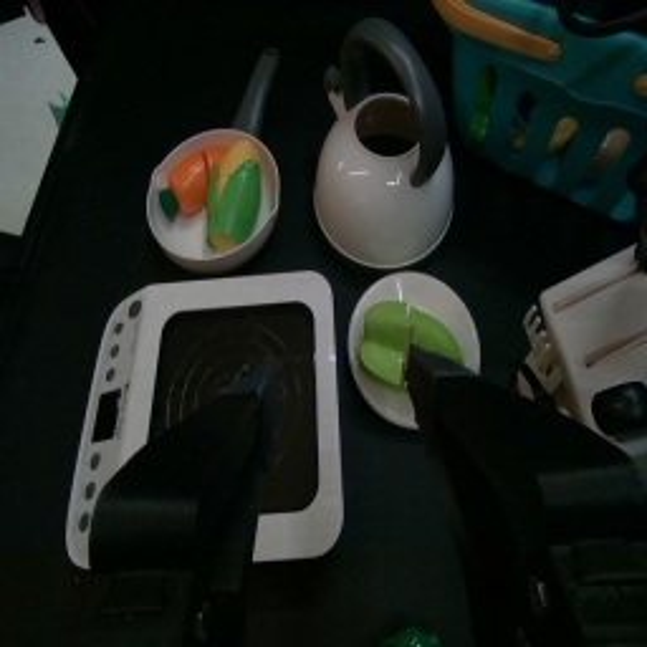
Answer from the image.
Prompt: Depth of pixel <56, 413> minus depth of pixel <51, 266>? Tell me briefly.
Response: About -6.0 centimetres.

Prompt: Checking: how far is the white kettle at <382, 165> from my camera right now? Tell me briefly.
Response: Around 28.9 centimetres.

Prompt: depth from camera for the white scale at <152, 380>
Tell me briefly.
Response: 26.9 centimetres.

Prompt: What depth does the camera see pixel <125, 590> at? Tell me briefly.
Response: 6.9 centimetres.

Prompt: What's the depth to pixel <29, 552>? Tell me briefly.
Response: About 25.1 centimetres from the camera.

